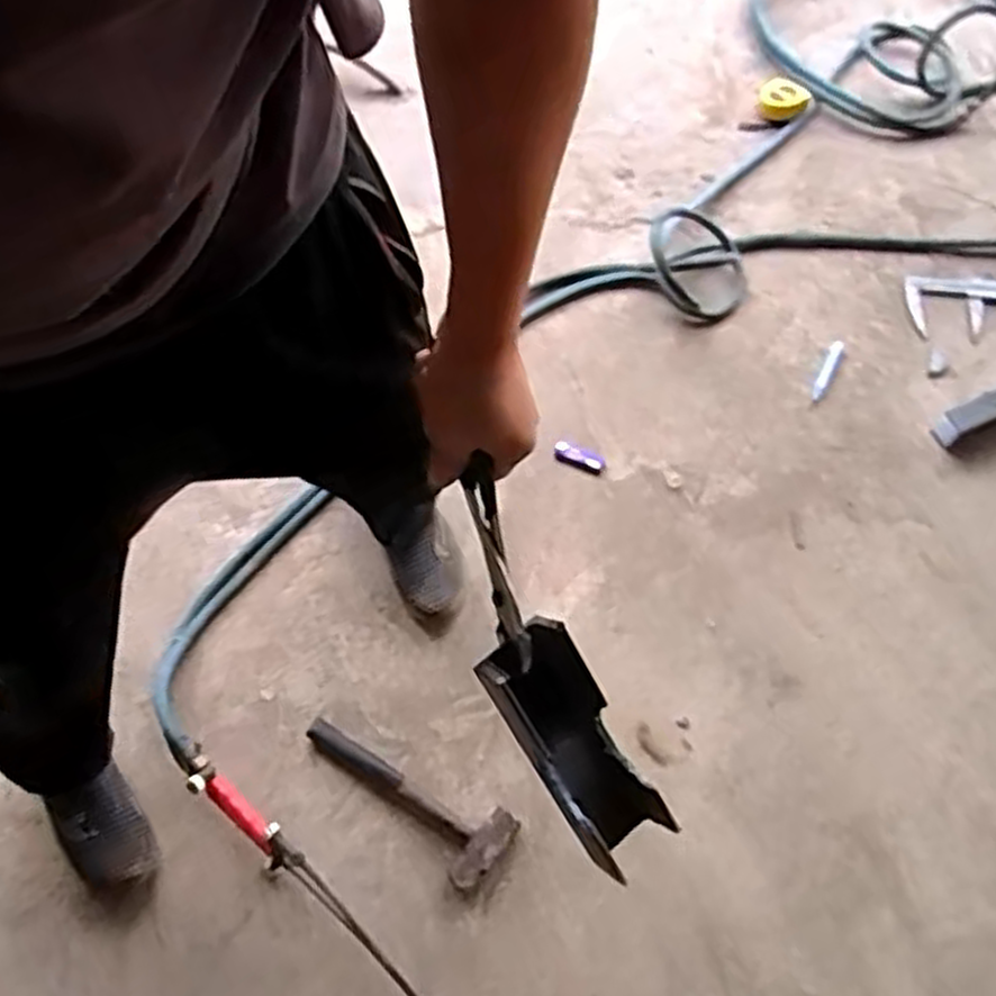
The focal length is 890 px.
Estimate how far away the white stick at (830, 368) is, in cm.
154.2
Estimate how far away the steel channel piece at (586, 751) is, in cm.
65.2
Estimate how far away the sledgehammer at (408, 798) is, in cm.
121.3
